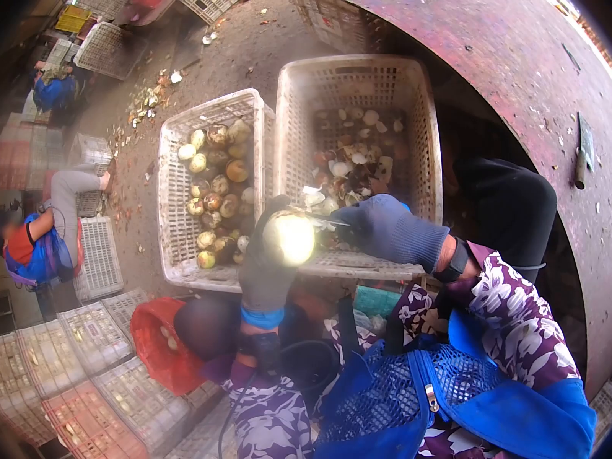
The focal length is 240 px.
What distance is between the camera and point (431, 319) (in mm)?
339

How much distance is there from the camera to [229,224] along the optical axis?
31.00 inches

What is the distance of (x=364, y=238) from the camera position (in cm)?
28.1

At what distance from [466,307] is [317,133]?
0.67 m

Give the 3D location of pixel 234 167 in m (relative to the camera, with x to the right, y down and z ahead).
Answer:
(-0.226, -0.197, 0.709)

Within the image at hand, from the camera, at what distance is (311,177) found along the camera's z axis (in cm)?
72.0

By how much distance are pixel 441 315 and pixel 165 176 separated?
78.9 cm

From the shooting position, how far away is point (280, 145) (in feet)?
1.68

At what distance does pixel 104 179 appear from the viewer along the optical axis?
3.390 feet

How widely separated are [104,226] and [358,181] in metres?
1.48

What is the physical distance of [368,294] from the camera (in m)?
0.46

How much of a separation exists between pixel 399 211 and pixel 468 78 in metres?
0.34

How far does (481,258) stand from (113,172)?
1692mm

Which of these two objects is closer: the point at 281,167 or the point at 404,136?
the point at 281,167

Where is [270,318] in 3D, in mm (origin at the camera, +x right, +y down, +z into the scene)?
(-51, 125, 313)

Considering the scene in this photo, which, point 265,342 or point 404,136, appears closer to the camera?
point 265,342

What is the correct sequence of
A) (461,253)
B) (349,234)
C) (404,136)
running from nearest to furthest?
(461,253), (349,234), (404,136)

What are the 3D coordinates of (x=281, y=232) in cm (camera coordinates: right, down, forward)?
(-2.7, 0.4, 26.4)

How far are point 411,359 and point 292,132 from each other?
0.55 metres

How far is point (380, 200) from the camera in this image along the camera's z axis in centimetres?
27.7

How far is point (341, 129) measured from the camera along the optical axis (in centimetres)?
72.3

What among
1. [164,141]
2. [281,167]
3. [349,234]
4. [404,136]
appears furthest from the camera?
[404,136]

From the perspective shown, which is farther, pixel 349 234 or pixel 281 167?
pixel 281 167
